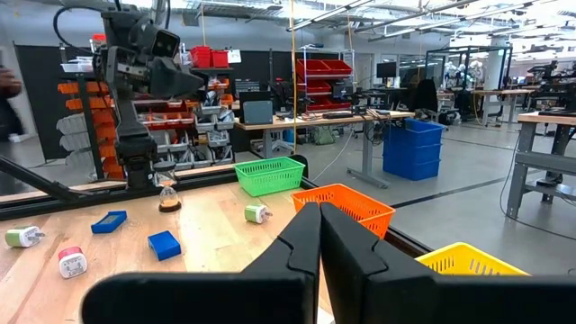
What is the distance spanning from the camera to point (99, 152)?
204.8 centimetres

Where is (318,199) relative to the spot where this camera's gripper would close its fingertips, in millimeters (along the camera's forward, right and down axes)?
(449, 37, 45)

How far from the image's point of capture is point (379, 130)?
10.330ft

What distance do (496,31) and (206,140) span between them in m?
4.854

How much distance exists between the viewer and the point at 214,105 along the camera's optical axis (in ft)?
7.118

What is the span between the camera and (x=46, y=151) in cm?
323.9

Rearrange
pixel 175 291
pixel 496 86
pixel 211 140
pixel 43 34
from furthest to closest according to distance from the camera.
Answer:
pixel 496 86 → pixel 43 34 → pixel 211 140 → pixel 175 291

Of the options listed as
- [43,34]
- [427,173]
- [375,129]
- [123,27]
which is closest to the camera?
[123,27]

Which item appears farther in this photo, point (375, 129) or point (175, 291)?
point (375, 129)

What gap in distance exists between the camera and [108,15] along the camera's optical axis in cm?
47.5

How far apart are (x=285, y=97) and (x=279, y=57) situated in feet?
4.046

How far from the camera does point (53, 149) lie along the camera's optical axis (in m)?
3.254

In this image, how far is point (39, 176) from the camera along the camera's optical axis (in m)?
0.607

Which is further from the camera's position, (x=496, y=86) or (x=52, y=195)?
(x=496, y=86)

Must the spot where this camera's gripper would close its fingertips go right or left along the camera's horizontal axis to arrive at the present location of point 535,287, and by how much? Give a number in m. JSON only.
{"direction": "right", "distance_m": 0.020}

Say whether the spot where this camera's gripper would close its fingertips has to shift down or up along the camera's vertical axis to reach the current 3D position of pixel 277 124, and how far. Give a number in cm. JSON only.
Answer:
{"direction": "up", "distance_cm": 31.2}

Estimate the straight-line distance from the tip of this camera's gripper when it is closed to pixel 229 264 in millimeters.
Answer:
359

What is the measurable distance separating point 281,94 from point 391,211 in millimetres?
2445

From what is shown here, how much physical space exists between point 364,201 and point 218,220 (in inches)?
10.82

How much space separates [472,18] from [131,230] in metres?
5.489

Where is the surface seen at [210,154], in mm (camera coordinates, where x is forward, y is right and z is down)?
(2240, -624, -83)

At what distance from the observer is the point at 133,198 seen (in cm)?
68.2

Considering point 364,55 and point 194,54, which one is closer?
point 194,54

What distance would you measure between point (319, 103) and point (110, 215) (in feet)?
8.103

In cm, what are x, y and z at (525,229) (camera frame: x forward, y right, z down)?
(201.4, 159.0, 43.5)

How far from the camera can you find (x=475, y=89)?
4702 mm

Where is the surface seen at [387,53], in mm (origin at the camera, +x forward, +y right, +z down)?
(4741, 1516, -1793)
